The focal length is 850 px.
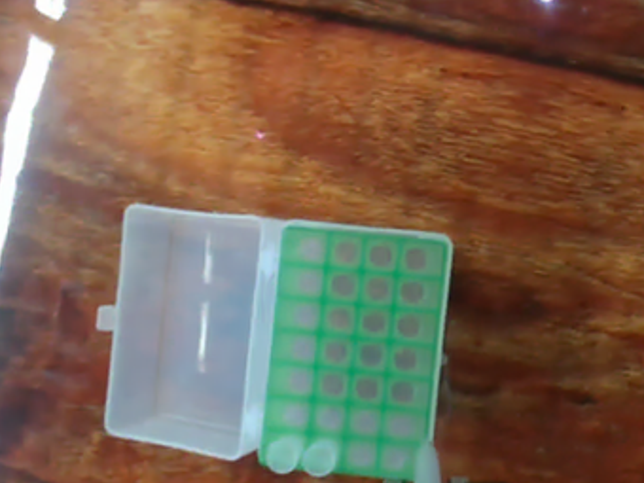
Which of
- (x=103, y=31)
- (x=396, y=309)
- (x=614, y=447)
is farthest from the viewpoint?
(x=103, y=31)

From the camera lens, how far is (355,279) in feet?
1.399

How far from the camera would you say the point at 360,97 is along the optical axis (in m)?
0.560

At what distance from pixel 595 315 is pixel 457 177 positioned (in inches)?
5.07

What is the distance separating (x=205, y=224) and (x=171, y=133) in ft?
0.298

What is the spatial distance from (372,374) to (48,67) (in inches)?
12.25

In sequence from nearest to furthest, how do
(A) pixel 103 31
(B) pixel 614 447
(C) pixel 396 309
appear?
(C) pixel 396 309 → (B) pixel 614 447 → (A) pixel 103 31

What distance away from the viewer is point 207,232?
51.8 centimetres

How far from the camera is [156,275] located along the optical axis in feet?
1.693

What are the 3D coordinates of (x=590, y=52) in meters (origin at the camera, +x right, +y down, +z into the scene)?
(0.173, -0.123, 0.541)

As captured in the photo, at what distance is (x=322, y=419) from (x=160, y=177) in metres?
0.224

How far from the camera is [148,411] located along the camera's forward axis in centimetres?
51.5

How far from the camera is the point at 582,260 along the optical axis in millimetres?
544

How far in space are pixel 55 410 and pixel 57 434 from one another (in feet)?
0.053

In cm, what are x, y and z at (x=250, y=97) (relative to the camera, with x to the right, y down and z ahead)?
(-4.5, -9.3, 57.0)

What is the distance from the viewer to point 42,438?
0.590 m

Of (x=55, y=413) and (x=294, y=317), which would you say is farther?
(x=55, y=413)

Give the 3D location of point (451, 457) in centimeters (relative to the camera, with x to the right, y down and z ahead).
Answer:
(8.5, 14.3, 55.7)

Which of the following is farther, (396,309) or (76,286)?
(76,286)

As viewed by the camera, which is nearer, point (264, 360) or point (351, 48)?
point (264, 360)

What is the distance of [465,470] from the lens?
1.825 ft

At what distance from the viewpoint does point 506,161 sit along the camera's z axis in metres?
0.549

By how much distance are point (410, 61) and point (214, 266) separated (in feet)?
0.594
